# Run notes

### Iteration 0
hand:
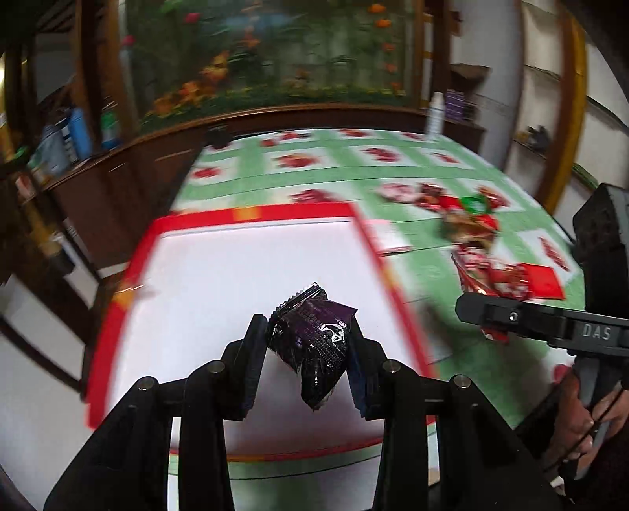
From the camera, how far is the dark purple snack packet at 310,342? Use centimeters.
9.2

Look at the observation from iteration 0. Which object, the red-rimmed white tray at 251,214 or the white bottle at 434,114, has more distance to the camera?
white bottle


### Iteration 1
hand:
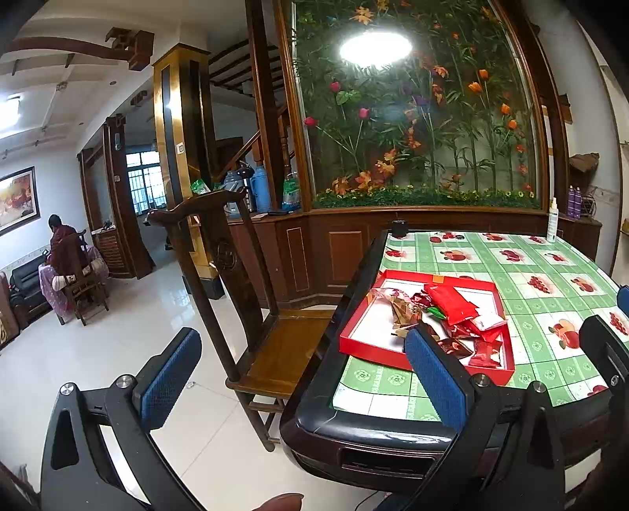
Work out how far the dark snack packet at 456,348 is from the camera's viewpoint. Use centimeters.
27.9

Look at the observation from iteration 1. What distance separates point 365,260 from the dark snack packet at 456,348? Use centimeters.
41.3

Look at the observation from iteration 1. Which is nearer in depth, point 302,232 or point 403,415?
point 403,415

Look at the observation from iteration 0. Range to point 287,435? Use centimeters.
13.1

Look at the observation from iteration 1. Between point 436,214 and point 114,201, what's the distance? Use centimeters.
378.8

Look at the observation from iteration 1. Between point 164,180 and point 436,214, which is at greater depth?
point 164,180

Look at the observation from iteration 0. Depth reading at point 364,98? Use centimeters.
121.5

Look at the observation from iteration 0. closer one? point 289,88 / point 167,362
point 167,362

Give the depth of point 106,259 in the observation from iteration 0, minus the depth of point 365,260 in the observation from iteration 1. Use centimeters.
58.4

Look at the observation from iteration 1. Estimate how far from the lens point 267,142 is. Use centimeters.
157.5

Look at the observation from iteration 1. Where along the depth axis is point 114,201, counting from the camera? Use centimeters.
262.4

